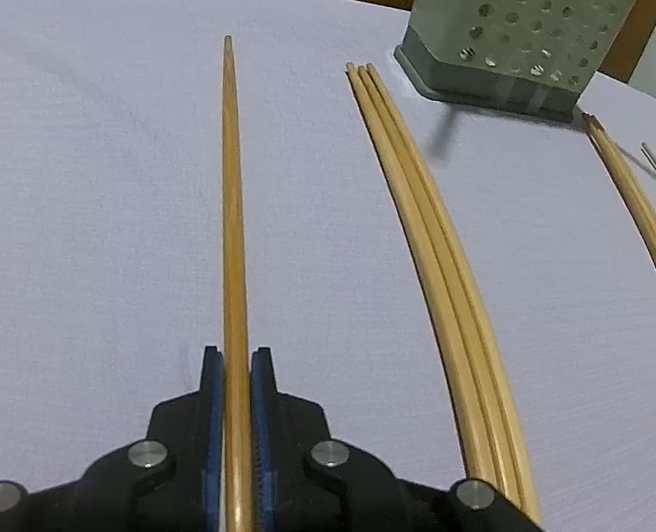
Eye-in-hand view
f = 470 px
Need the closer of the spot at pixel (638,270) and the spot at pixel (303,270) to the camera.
The spot at pixel (303,270)

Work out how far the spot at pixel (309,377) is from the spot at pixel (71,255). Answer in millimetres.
Approximately 88 millimetres

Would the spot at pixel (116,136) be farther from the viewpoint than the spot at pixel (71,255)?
Yes

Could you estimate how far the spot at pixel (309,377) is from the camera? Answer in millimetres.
Approximately 138 millimetres

